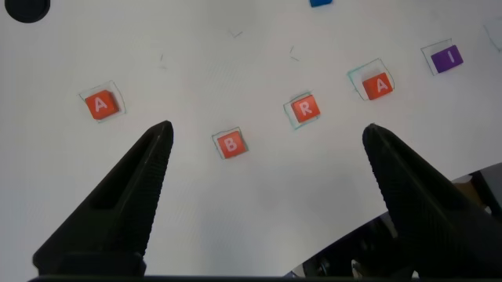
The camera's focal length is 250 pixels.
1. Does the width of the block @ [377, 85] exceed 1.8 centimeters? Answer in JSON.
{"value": true}
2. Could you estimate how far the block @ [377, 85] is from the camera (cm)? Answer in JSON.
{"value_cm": 35.4}
